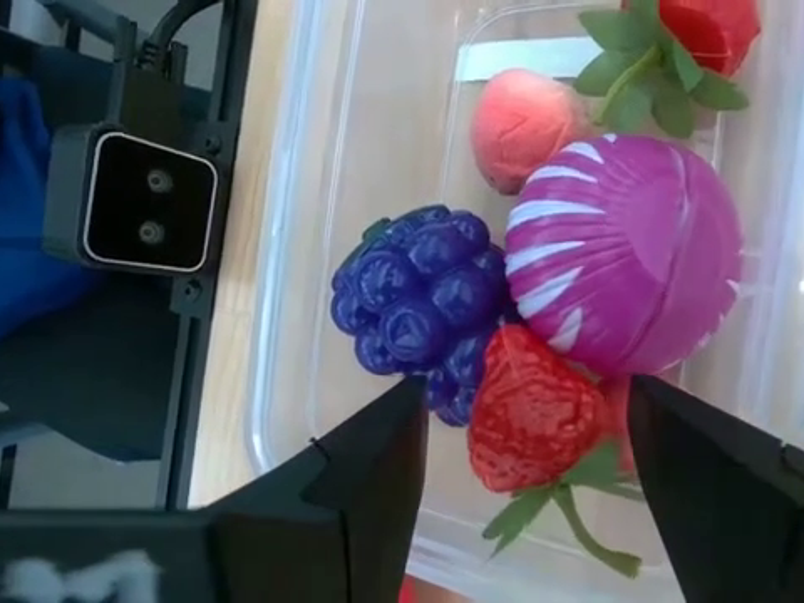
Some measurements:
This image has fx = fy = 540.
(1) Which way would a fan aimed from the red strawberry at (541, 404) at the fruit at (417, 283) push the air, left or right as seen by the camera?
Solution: left
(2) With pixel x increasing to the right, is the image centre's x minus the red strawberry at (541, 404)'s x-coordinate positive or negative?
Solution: negative
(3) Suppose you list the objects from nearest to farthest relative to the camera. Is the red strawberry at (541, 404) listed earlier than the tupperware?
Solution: yes
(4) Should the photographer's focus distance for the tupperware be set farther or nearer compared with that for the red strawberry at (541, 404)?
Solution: farther
